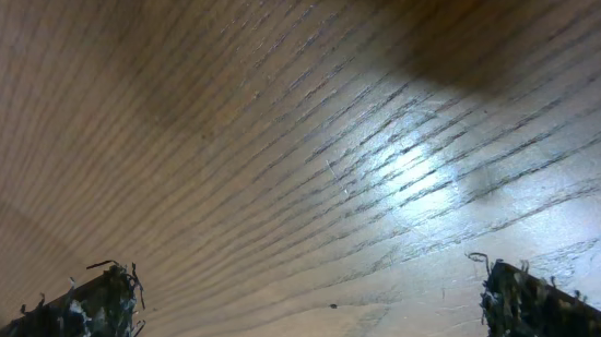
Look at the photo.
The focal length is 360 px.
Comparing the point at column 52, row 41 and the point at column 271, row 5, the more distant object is the point at column 52, row 41.
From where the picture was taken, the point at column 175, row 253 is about 0.164 m away.
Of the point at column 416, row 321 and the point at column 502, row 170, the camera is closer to the point at column 502, row 170.
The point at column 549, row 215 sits 0.107 m from the camera.
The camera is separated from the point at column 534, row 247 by 0.113 m.
